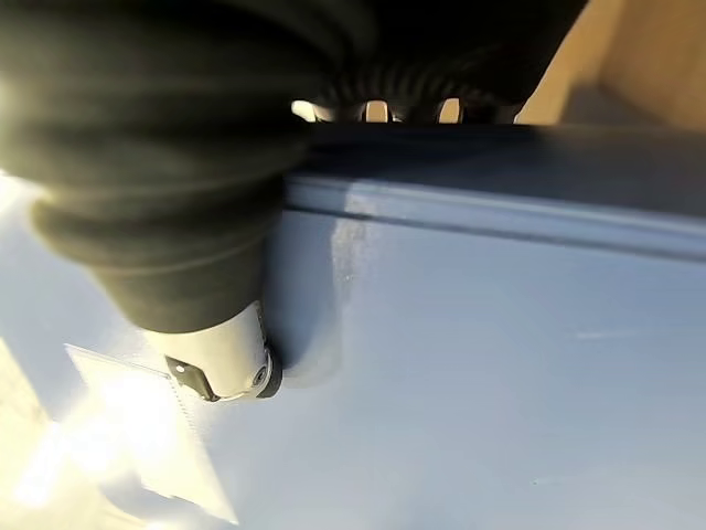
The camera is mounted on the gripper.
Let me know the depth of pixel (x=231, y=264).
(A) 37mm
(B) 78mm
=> (B)
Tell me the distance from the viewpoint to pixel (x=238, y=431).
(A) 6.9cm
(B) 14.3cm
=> (B)
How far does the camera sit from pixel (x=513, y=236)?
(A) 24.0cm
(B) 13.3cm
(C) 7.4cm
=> (C)
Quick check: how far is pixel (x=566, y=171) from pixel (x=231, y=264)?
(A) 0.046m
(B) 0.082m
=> (B)
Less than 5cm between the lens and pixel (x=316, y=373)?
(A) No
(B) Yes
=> (A)
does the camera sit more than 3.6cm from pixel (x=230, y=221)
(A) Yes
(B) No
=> (A)
